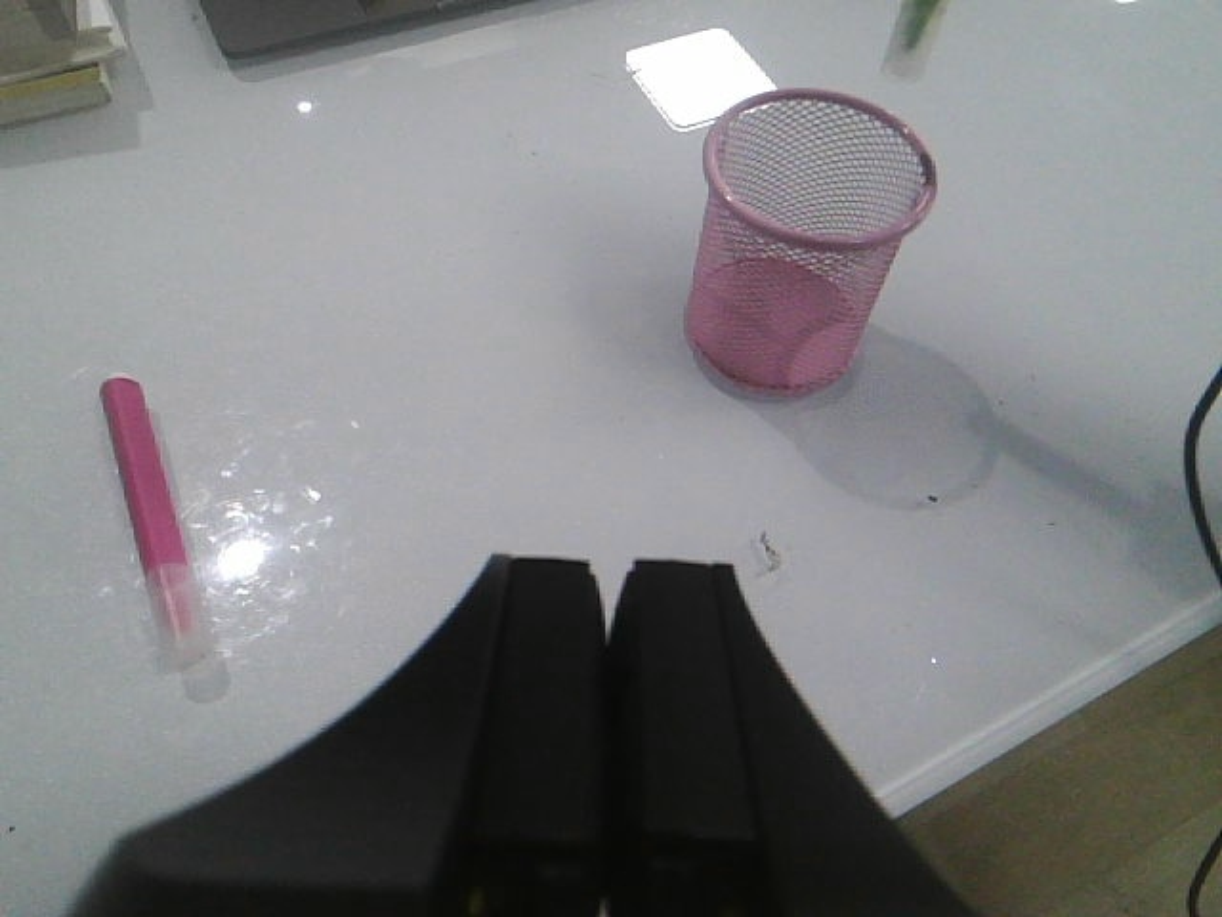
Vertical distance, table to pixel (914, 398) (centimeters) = 0.0
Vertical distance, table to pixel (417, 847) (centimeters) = 26.6
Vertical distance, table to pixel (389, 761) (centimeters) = 26.0
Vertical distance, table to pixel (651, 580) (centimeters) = 23.5
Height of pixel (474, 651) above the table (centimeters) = 24.8
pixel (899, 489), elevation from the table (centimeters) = 0.0
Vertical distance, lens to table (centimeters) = 33.5
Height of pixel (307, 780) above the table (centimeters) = 26.2
